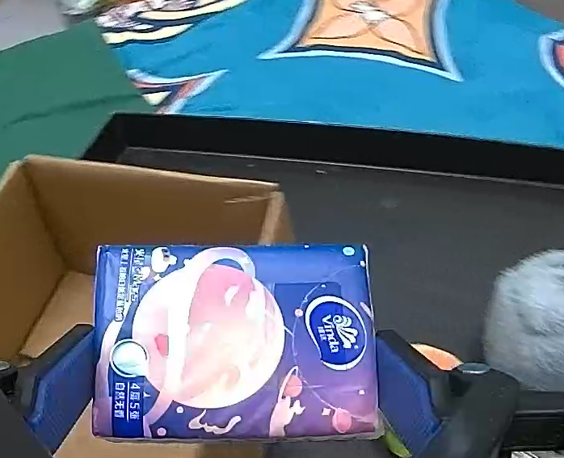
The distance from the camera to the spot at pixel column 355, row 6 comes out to 0.599 metres.
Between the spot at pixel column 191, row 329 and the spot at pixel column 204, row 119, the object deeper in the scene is the spot at pixel column 204, row 119.
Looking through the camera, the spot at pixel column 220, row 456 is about 0.227 metres away.
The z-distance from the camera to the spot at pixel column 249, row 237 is 0.311 metres.
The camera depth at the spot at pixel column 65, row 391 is 0.105 metres.
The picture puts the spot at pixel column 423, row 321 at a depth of 0.345 metres.
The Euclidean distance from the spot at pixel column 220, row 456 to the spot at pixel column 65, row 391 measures 0.137 metres.
